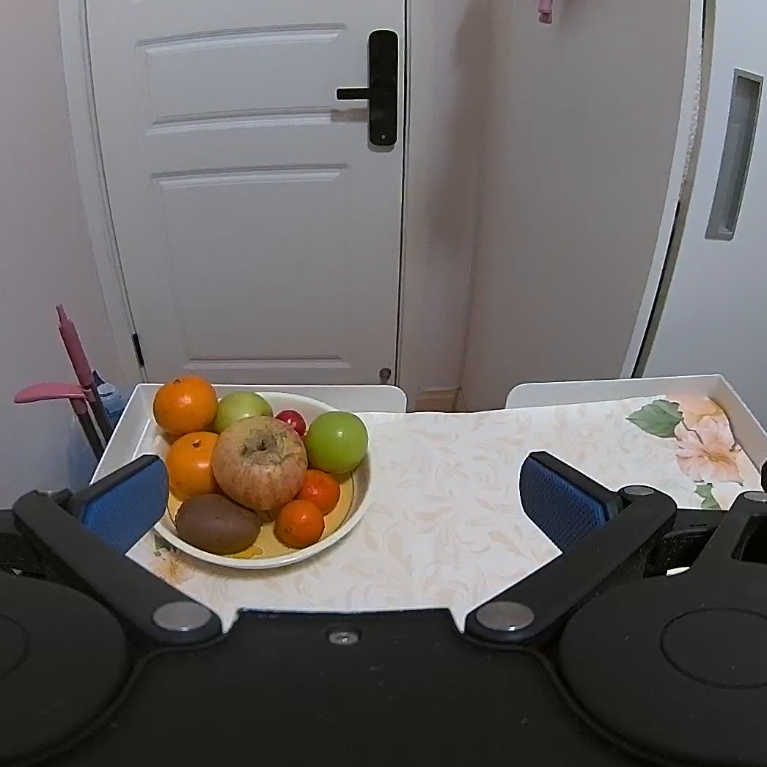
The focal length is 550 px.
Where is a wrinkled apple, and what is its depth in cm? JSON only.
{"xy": [260, 462], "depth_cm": 38.8}
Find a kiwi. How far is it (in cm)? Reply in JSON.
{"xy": [218, 524], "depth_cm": 39.1}
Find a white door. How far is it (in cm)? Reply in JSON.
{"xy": [242, 121], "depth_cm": 123.7}
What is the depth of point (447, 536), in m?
0.425
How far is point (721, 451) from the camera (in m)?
0.486
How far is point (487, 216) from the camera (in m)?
1.286
